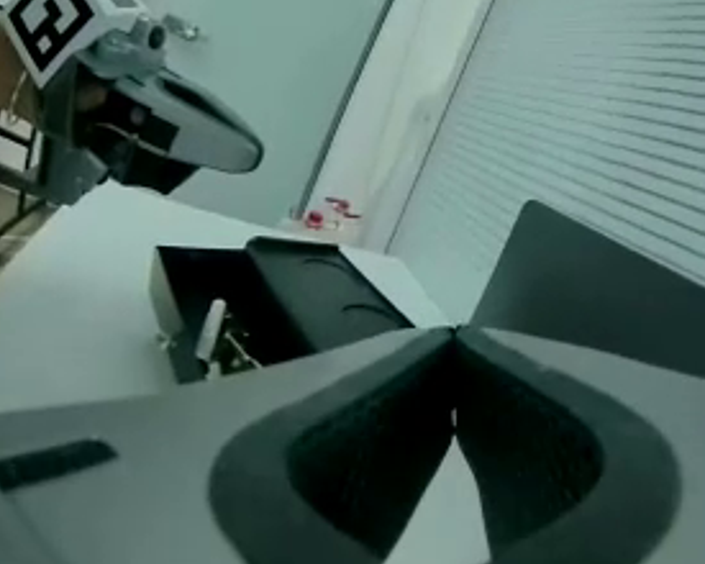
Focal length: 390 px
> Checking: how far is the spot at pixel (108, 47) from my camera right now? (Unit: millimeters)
~204 mm
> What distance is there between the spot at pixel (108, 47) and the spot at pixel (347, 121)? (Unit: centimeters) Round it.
~171 cm
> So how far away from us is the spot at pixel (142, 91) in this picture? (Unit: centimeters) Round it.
~22 cm
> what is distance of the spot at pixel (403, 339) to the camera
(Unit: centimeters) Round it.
~12 cm
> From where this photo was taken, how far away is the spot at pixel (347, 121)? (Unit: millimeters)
~1792 mm
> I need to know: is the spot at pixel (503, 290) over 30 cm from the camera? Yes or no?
Yes
